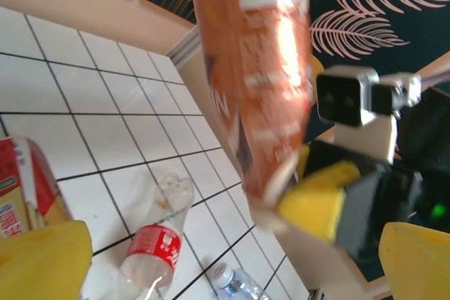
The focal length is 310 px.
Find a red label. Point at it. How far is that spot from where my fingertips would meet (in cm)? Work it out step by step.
Where the fingertips would meet: at (235, 236), depth: about 9.4 cm
Red label: at (156, 239), depth: about 36.5 cm
Forward = object depth - fingertip depth = 36.5 - 9.4 = 27.1 cm
Right of the fingertips: about -9.1 cm
Down from the fingertips: about 10.3 cm
Distance = sqrt(forward^2 + right^2 + down^2) = sqrt(27.1^2 + (-9.1)^2 + 10.3^2) = 30.4 cm
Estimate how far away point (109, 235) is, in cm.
38.6
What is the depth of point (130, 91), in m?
0.61
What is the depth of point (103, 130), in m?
0.48
